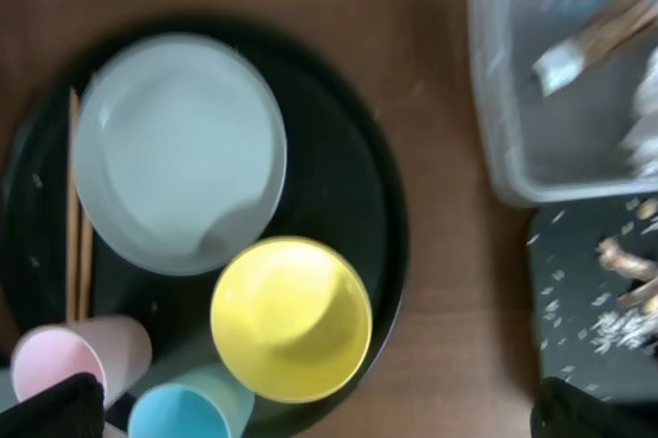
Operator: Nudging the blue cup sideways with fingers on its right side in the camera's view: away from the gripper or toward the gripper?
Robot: away from the gripper
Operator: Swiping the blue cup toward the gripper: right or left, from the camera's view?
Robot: right
